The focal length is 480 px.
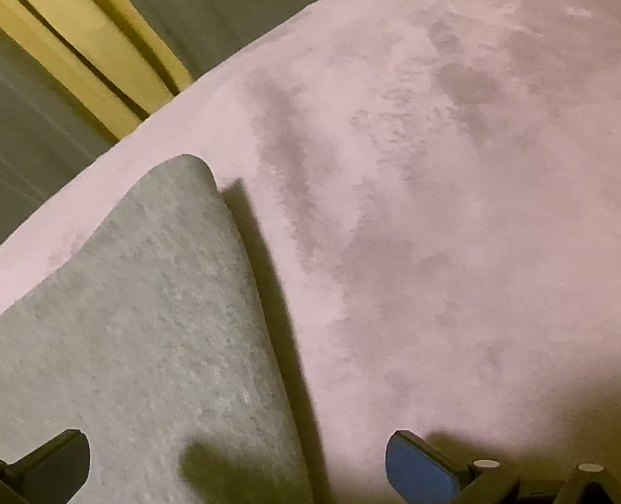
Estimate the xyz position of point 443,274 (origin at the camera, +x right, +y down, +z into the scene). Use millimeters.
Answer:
(58, 8, 203)

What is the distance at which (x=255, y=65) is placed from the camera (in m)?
0.401

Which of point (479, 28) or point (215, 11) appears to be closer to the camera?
point (479, 28)

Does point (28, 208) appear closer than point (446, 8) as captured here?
No

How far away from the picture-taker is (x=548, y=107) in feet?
0.715

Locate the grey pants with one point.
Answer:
[140,349]

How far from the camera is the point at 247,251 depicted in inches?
10.74

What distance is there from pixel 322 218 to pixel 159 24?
3.162 ft

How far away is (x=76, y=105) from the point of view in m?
1.058

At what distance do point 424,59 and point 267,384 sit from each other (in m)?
0.223

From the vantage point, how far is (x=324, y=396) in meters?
0.199

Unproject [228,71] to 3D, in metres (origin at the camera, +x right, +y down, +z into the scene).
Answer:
(-0.072, -0.175, 0.436)

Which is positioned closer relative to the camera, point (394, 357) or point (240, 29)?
point (394, 357)

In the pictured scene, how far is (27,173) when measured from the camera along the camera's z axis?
1.122 meters

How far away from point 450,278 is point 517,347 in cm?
4.4

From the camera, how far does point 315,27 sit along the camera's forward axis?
391mm

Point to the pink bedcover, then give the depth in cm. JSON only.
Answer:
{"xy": [520, 195], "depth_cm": 20.3}

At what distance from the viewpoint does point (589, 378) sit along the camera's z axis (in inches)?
5.81

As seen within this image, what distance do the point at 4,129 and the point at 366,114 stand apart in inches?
43.78
